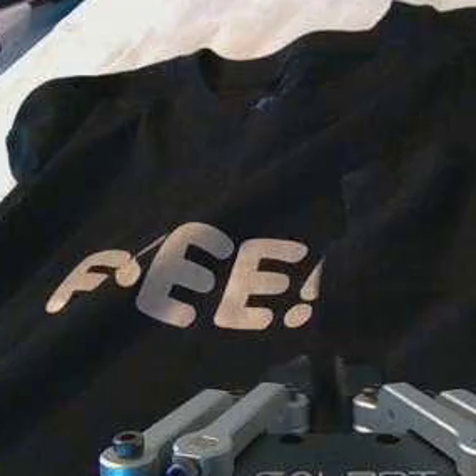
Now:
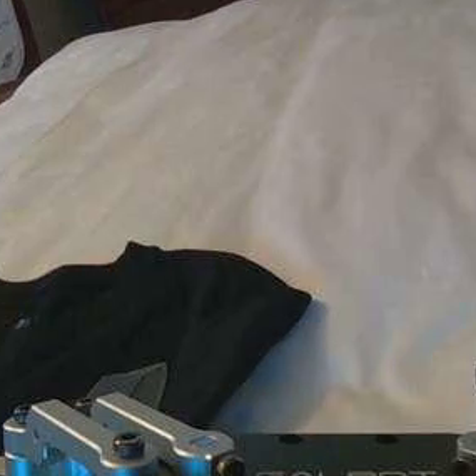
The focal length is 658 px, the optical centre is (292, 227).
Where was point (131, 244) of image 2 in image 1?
[395, 4]
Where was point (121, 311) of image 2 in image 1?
[394, 79]
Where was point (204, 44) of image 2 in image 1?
out of view
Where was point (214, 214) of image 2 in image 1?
out of view
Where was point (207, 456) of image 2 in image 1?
moved
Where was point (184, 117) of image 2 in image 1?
out of view
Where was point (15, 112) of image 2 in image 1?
out of view
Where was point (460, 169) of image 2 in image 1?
out of view
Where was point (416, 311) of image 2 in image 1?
out of view
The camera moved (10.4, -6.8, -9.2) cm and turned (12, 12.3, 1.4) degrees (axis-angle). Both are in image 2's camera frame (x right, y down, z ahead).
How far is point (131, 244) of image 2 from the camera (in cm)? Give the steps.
In image 1: (395, 4)
Lens distortion: small
With the camera's turn undone = (395, 4) rotated by (-12, -12.3, -1.4) degrees = (247, 151)
Disparity in x = 247 - 131 = 116 px
Pixels from centre = 247 - 292 = -45 px
Depth = (focal length * move right - pixels from centre * move ahead) / disparity = (658 * 10.4 - (-45) * (-9.2)) / 116 = (6843.2 - 414) / 116 = 6429.2 / 116 = 55.4 cm
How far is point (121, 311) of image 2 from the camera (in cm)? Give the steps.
In image 1: (394, 79)
Lens distortion: small
With the camera's turn undone = (394, 79) rotated by (-12, -12.3, -1.4) degrees = (249, 220)
Disparity in x = 249 - 121 = 128 px
Pixels from centre = 249 - 292 = -43 px
Depth = (focal length * move right - pixels from centre * move ahead) / disparity = (658 * 10.4 - (-43) * (-9.2)) / 128 = (6843.2 - 395.6) / 128 = 6447.6 / 128 = 50.4 cm
